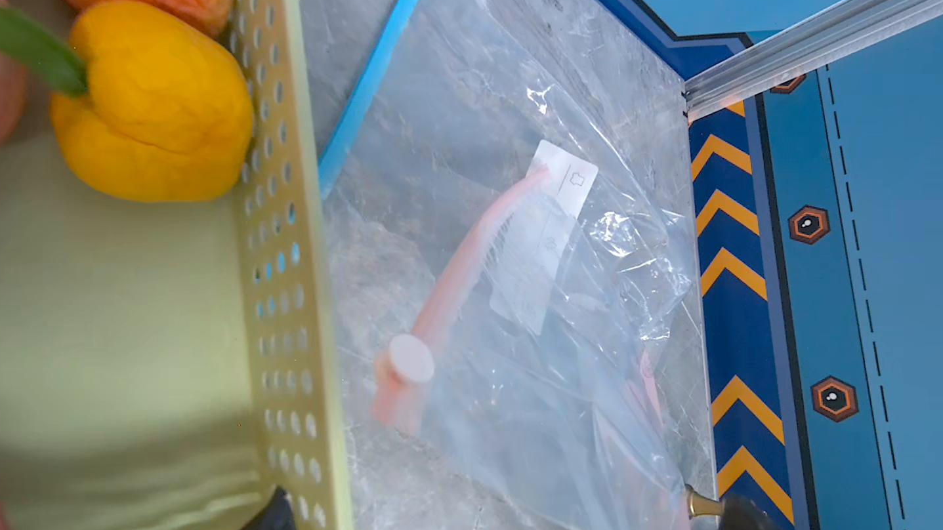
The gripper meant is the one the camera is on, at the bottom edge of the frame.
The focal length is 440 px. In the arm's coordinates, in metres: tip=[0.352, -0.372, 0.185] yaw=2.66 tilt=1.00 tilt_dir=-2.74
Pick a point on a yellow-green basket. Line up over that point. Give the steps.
Yellow-green basket: pixel (116, 384)
Spot straight below the gripper: (343, 470)
Offset right in the image: about -0.060 m
Offset up in the image: about 0.028 m
Image right, in the arm's axes = (cos(yaw), sin(yaw)) = (cos(2.66), sin(2.66)) = (-0.886, 0.463)
Image up, in the arm's axes = (-sin(yaw), cos(yaw)) = (-0.463, -0.886)
Move = offset right * image right + offset up * image up = -0.060 * (-0.886, 0.463) + 0.028 * (-0.463, -0.886) = (0.040, -0.053) m
Goal = tip + move = (0.352, -0.372) + (0.040, -0.053) = (0.392, -0.425) m
Length of the move = sqrt(0.040^2 + (-0.053)^2) = 0.066 m
Lined up to begin with (within 0.02 m)? 0.066 >= 0.02, so no
